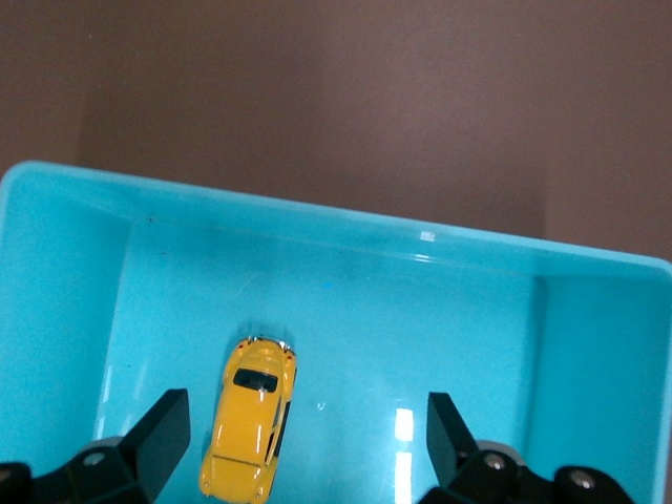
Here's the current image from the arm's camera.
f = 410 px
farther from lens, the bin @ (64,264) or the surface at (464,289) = surface at (464,289)
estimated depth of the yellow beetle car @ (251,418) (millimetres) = 243
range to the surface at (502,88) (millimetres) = 292
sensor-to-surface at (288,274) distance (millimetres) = 284
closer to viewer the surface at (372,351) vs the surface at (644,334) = surface at (644,334)
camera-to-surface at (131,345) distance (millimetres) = 281
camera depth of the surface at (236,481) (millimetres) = 249
